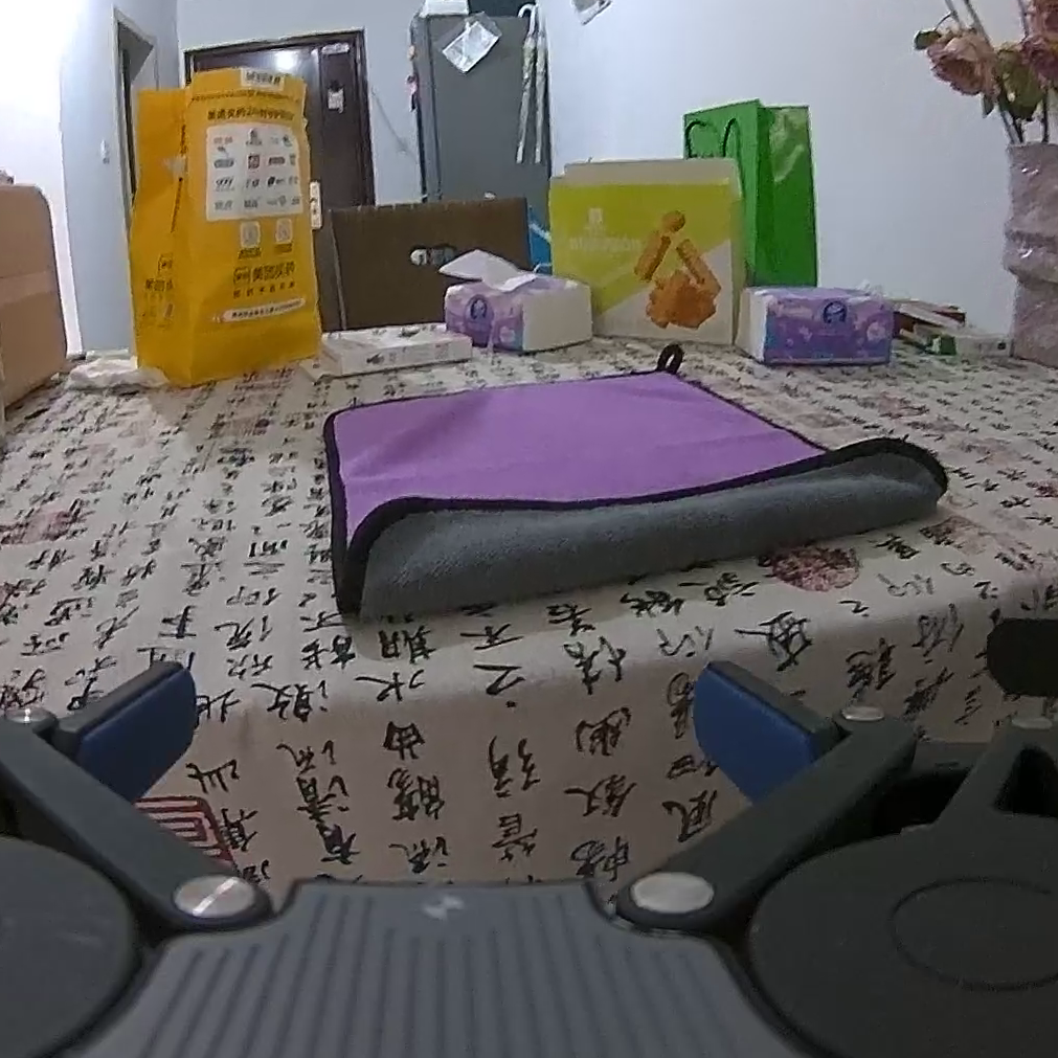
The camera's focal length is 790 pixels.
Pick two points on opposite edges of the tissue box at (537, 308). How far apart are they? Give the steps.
True span ≈ 16.0 cm
Opposite edges: (446, 293), (592, 317)
Span in the image = √((592 − 446)² + (317 − 293)²) = 148 px
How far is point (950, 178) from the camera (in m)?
0.912
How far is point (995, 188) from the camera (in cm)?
82.0
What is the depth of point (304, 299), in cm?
79.7
